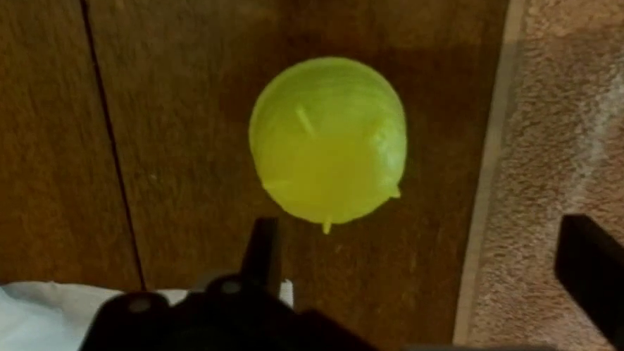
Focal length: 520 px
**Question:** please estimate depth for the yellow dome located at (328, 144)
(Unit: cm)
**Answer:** 14.6 cm

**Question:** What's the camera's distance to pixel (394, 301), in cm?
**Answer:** 24.0 cm

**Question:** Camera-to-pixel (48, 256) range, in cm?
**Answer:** 21.9 cm

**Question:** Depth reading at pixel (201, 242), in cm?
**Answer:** 22.0 cm

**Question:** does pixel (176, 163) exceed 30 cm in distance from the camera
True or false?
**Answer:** false

